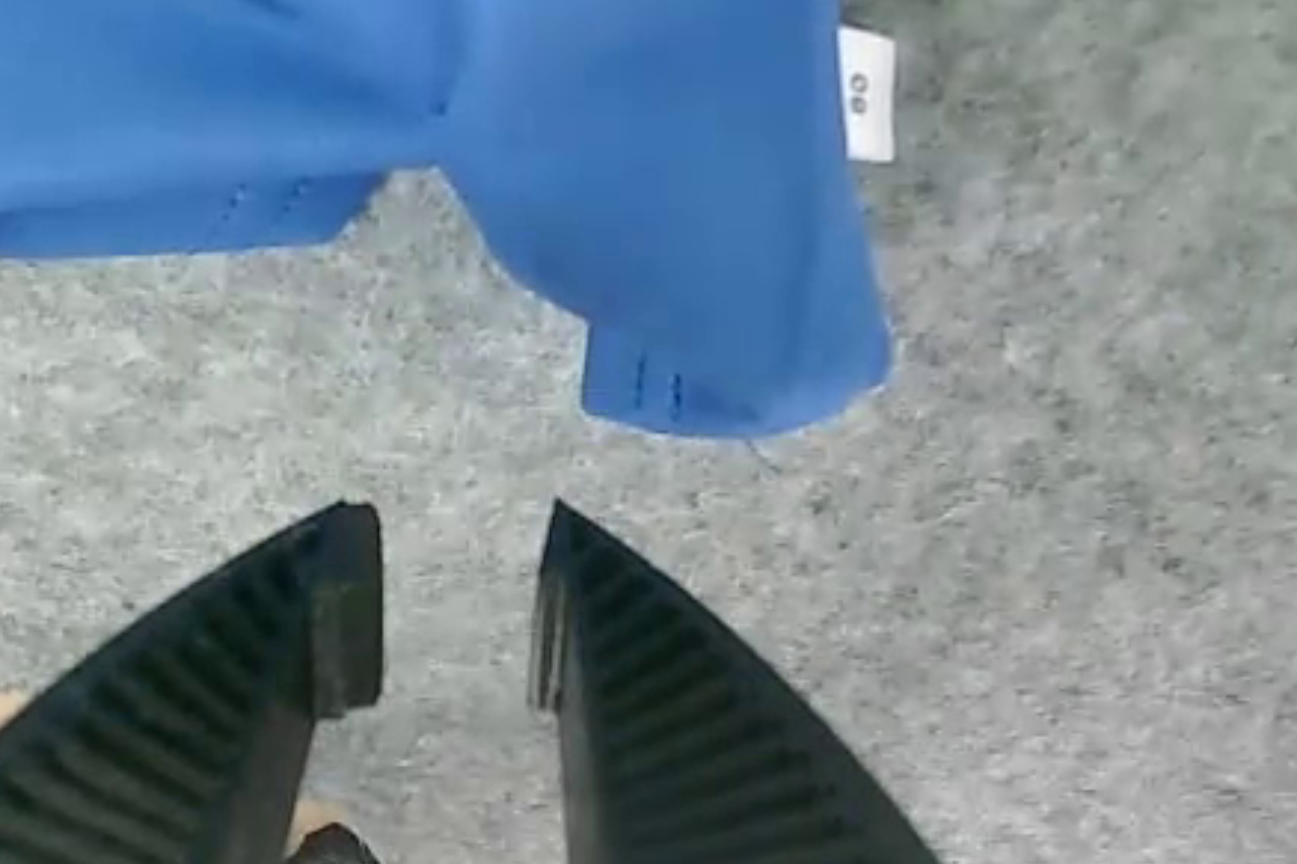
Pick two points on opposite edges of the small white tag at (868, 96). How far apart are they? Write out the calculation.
Actual size ≈ 1.8 cm
Opposite edges: (868, 31), (868, 161)
Size in the image = 161 - 31 = 130 px
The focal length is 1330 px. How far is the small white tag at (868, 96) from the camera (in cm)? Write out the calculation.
Depth = focal length × actual size / size in the image = 1330 × 1.8 / 130 = 18.4 cm
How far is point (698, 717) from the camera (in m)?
0.10
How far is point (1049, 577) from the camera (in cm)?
21.5
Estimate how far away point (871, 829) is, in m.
0.09
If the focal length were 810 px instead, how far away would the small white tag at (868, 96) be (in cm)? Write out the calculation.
Depth = focal length × actual size / size in the image = 810 × 1.8 / 130 = 11.2 cm
